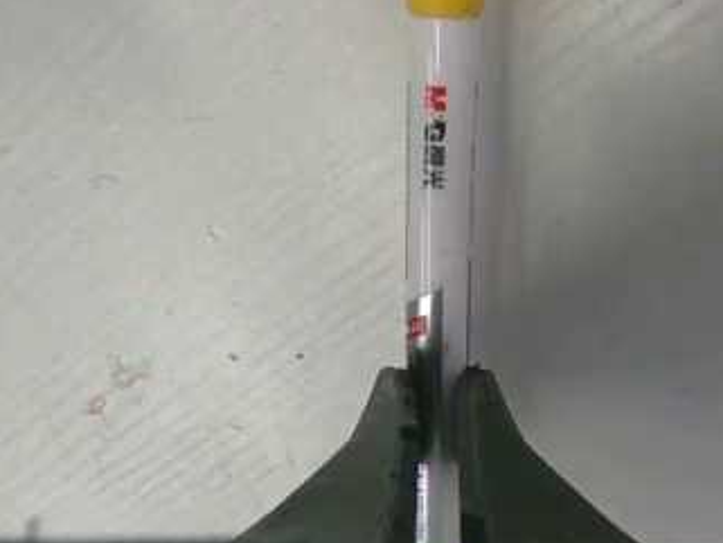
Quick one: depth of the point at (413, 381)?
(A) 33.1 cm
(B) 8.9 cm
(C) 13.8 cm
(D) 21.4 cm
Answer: (C)
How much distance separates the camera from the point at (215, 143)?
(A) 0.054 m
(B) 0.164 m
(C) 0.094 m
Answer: (B)
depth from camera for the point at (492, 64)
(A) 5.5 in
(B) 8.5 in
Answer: (A)
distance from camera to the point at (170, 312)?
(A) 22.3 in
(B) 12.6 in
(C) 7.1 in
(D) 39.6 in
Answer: (C)
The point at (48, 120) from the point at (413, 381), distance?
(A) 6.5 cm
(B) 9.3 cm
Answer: (B)
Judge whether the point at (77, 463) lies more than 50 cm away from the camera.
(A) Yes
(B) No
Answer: (B)
